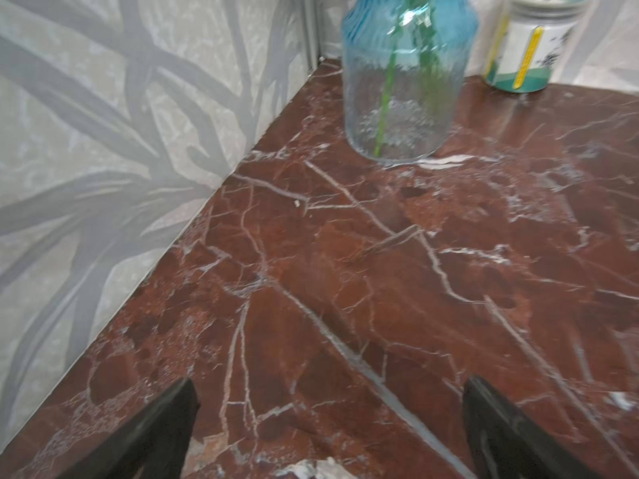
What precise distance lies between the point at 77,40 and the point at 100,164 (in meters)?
0.09

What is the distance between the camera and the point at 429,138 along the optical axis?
0.29m

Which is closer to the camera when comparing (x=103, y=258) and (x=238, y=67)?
(x=103, y=258)

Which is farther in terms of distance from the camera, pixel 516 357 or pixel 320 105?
pixel 320 105

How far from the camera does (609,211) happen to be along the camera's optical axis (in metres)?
0.24

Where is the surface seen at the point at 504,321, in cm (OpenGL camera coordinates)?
(14.0, -5.8, -19.8)

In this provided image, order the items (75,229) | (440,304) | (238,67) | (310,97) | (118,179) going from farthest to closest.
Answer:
(310,97), (238,67), (118,179), (75,229), (440,304)

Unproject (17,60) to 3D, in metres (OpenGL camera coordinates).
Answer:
(-0.210, 0.117, -0.193)

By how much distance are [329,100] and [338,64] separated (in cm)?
10.1

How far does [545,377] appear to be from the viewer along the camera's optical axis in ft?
0.58

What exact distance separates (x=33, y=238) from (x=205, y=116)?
0.20 metres

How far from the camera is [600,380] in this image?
0.560 ft

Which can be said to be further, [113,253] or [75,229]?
[113,253]

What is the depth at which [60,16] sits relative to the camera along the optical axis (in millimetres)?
205

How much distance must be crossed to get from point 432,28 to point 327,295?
0.22m

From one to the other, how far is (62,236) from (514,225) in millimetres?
404

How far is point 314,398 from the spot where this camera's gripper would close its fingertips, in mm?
108

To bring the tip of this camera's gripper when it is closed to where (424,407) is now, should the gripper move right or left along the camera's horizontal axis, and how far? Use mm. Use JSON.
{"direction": "right", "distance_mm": 67}

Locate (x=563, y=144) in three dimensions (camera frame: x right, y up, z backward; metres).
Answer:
(0.269, 0.098, -0.285)

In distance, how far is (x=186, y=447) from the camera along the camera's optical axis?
3.62 inches

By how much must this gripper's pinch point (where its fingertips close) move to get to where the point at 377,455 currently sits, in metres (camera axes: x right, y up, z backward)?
(0.033, -0.076, -0.071)

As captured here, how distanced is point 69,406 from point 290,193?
244 millimetres

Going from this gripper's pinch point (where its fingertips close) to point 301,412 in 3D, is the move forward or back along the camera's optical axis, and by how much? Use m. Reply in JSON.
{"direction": "forward", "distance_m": 0.090}

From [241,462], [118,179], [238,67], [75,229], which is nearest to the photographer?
[241,462]

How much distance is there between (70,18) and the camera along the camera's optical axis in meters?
0.21

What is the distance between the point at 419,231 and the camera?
0.25 metres

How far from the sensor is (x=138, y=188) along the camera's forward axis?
289 millimetres
